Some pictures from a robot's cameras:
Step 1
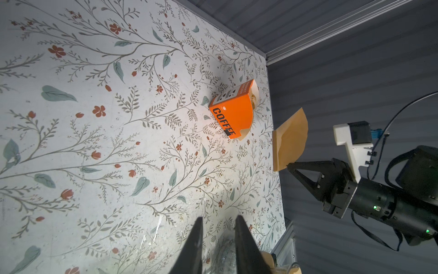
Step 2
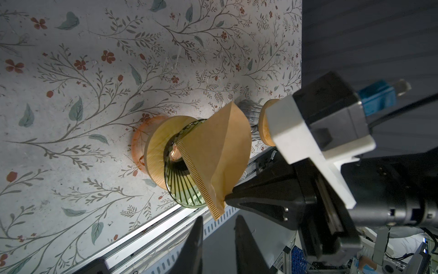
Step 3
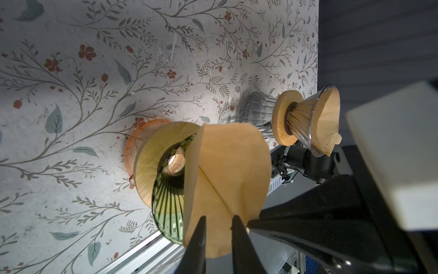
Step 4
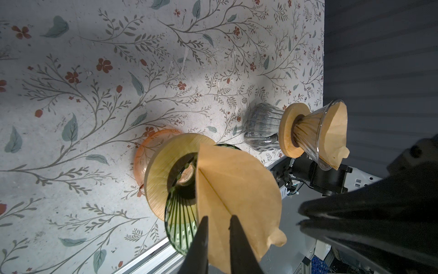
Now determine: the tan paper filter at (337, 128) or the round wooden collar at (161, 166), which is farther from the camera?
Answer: The tan paper filter.
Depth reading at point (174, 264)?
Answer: 11.6 inches.
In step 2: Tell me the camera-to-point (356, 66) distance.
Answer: 21.9 inches.
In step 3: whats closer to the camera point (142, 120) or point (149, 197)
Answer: Point (149, 197).
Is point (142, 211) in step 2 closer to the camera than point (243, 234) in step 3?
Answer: No.
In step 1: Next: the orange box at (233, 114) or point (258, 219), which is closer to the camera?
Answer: The orange box at (233, 114).
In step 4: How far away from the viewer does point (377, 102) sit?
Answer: 20.8 inches.
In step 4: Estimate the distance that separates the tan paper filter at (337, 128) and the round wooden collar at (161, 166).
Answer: 10.4 inches.
